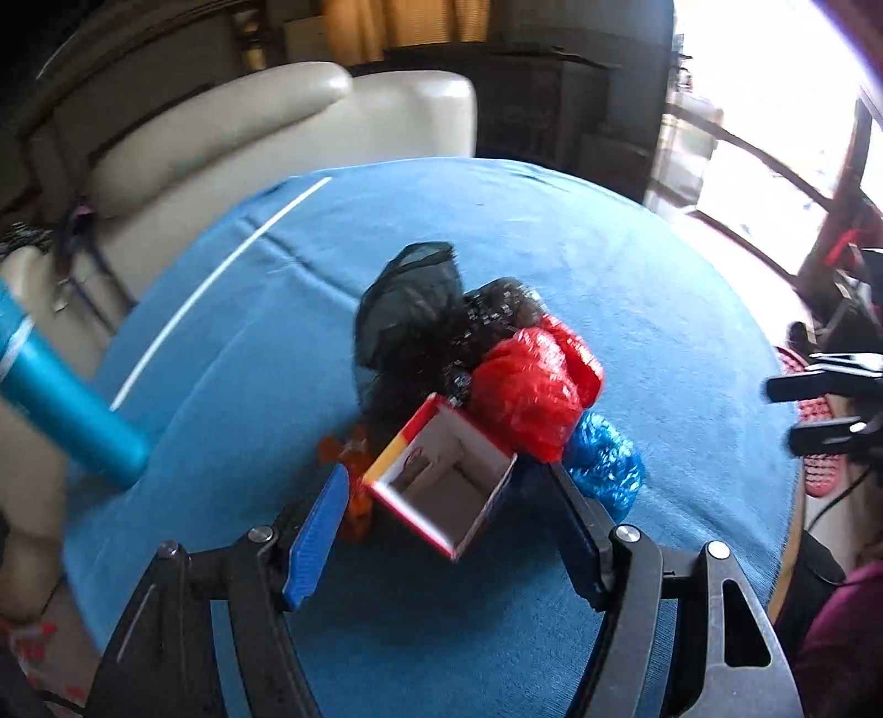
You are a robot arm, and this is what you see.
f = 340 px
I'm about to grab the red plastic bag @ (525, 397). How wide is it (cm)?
5.3

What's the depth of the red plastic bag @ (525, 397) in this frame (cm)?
14.3

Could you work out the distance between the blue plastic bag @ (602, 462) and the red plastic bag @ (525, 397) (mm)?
55

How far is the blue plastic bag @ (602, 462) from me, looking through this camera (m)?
0.150

